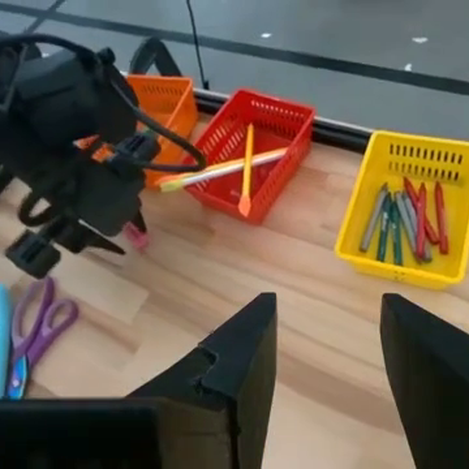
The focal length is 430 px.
Would moving right or moving left take the gripper toward the yellow bin at pixel (425, 158)? Answer: right
Is the distance from the gripper's pointing line to the red slotted plastic bin at pixel (280, 117) more than 0.018 m? Write 1 for yes and 0 for no. Answer: 1
